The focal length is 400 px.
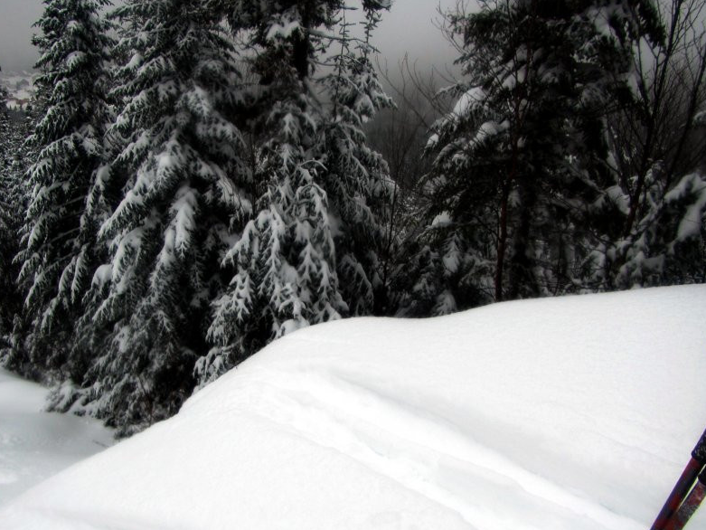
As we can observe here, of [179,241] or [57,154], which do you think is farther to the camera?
[57,154]

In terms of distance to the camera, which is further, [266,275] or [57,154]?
[57,154]

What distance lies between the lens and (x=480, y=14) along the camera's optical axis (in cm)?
790

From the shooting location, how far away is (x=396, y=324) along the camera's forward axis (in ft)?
13.5

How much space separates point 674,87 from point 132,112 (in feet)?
32.7

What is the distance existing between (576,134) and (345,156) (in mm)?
4641

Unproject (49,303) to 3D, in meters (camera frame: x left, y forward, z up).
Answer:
(10.51, 13.05, -1.33)

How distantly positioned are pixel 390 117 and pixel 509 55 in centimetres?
383

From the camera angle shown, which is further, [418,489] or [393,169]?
[393,169]

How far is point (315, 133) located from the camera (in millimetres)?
8804

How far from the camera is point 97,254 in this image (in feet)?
38.7

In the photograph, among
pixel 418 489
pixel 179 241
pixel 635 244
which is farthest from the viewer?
pixel 179 241

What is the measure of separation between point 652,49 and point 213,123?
801 cm

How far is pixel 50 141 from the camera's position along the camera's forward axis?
1212 cm

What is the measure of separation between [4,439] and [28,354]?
912 centimetres

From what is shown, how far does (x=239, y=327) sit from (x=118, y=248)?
3.36 metres

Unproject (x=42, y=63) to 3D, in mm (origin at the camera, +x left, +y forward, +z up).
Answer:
(9437, 11827, 6083)

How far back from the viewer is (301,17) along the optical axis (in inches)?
338

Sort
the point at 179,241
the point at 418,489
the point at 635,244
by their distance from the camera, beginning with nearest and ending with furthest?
the point at 418,489, the point at 635,244, the point at 179,241

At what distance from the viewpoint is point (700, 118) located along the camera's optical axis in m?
8.02

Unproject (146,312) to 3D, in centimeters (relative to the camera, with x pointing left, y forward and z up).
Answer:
(485, 901, -112)

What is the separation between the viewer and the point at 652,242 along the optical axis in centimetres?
703

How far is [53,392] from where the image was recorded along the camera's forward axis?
12.6 metres
